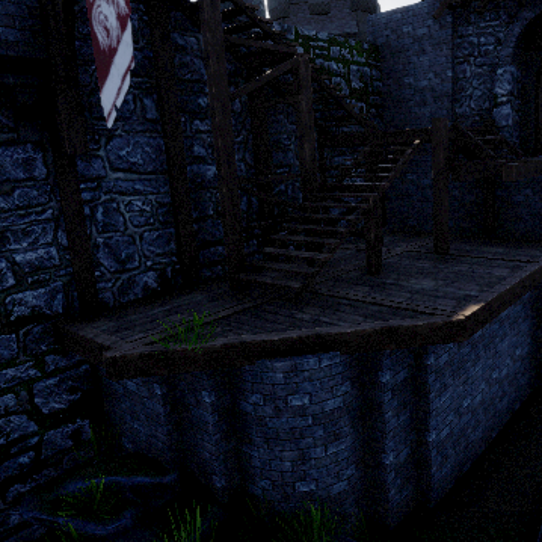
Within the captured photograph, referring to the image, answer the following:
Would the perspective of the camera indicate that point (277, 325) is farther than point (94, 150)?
No

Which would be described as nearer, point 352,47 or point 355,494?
point 355,494

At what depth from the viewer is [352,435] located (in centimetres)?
795

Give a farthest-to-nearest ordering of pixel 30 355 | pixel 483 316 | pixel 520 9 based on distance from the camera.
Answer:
pixel 520 9 > pixel 30 355 > pixel 483 316

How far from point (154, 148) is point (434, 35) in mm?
9008

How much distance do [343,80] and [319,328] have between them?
30.0 feet

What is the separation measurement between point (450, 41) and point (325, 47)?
369 cm

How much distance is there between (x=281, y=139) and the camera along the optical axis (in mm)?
12572

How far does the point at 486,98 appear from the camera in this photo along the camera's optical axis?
12847 millimetres

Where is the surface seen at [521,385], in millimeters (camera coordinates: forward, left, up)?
(11791, -6544, -3009)

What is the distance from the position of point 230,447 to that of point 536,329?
8.90 metres

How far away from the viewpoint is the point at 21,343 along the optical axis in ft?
30.2

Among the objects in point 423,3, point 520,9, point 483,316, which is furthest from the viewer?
point 423,3

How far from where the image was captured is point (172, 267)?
10.9 meters

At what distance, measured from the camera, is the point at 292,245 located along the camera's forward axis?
43.5 ft

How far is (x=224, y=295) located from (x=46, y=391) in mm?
3511

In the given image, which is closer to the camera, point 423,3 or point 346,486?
point 346,486

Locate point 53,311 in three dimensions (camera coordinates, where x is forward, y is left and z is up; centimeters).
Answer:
(947, 377, -71)

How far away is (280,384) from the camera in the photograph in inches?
294

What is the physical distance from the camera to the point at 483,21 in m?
12.4

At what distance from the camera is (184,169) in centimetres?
1061

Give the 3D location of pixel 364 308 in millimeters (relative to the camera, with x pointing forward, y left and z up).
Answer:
(8457, -1697, -669)

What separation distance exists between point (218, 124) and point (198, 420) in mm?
5171
